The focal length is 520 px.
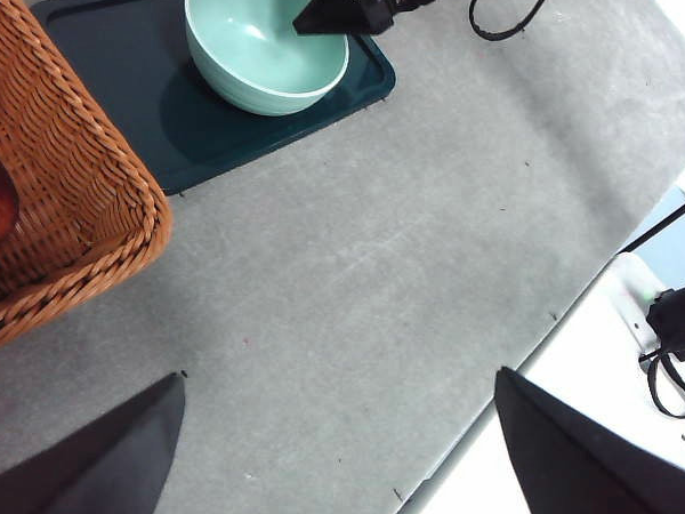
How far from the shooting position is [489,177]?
0.500 meters

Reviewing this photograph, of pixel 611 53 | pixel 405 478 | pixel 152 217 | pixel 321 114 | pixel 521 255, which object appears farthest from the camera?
pixel 611 53

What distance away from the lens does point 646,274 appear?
547 mm

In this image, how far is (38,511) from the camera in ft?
0.236

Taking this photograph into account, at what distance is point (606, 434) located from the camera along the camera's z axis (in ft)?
0.293

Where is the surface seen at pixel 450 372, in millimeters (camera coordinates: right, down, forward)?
(83, 89, 397)

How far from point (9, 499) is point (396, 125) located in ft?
1.446

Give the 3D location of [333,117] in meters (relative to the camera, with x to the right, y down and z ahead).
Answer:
(-0.007, -0.119, 0.441)

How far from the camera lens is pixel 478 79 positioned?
551 mm

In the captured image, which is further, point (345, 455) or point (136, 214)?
point (345, 455)

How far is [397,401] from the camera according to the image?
36.9 centimetres

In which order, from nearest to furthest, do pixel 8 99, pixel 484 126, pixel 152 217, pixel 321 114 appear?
1. pixel 152 217
2. pixel 8 99
3. pixel 321 114
4. pixel 484 126

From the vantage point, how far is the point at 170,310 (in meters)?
0.326

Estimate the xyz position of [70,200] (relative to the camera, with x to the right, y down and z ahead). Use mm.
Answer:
(-161, -34, 309)

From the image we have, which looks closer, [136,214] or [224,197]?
[136,214]

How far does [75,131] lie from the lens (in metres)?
0.289

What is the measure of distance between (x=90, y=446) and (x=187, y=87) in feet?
1.148

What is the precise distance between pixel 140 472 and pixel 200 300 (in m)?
0.243

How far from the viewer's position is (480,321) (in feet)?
1.405

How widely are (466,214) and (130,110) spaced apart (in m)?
0.287

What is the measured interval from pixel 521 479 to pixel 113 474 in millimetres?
79

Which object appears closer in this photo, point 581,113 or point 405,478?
point 405,478

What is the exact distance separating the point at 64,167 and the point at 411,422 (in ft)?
0.911
